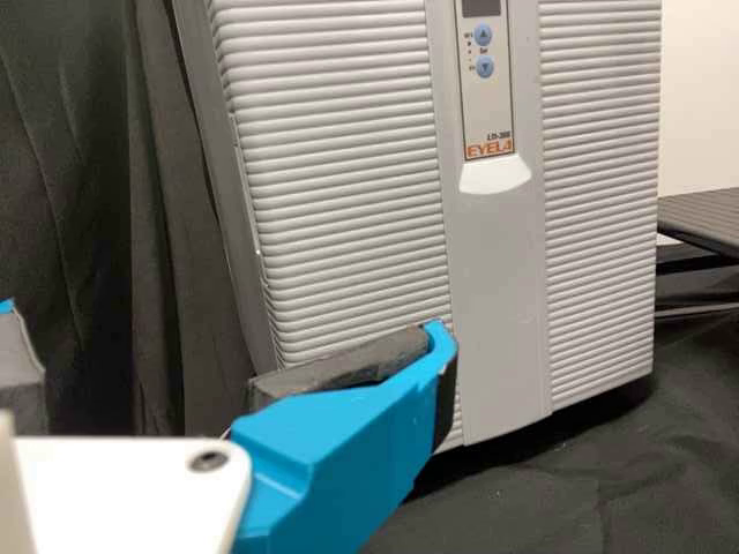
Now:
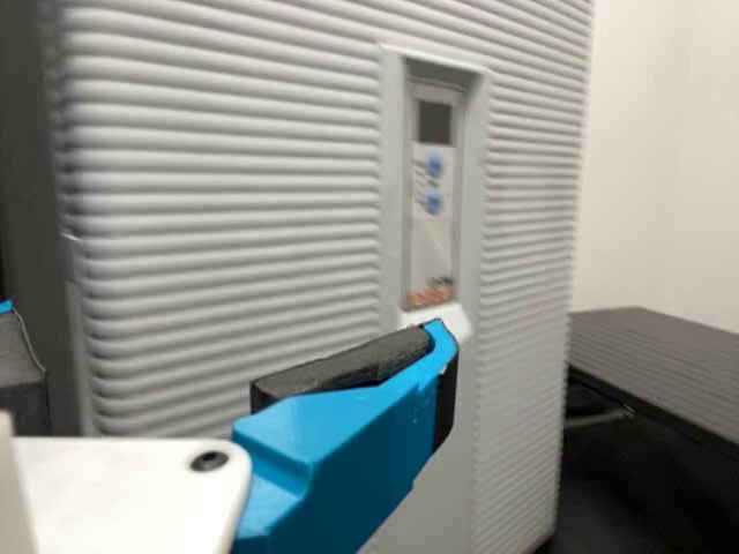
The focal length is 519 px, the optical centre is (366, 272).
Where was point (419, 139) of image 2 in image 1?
[466, 13]
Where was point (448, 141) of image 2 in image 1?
[496, 9]
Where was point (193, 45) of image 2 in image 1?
out of view
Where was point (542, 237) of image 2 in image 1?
[607, 84]
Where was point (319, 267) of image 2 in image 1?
[389, 123]
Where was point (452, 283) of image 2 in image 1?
[507, 135]
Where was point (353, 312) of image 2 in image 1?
[421, 156]
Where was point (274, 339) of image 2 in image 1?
[361, 177]
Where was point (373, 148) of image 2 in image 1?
[422, 27]
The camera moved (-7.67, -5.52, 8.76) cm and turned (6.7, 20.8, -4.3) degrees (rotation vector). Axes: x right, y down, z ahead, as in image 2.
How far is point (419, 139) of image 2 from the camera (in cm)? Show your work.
Match in image 1: (466, 13)
Lens distortion: small
Without the rotation = (466, 13) rotated by (-6.7, -20.8, 4.3) degrees = (291, 88)
Disparity in x = 291 − 419 = -128 px
Pixels from centre = 291 − 366 = -75 px
Depth = (focal length × move right − pixels from centre × move ahead) / disparity = (519 × (-7.67) − (-75) × 8.76) / (-128) = (-3980.73 − (-657)) / (-128) = -3323.73 / (-128) = 26.0 cm
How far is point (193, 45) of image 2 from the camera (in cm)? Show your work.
Match in image 1: out of view, so can't triangulate
Depth by eye ≈ 18.5 cm
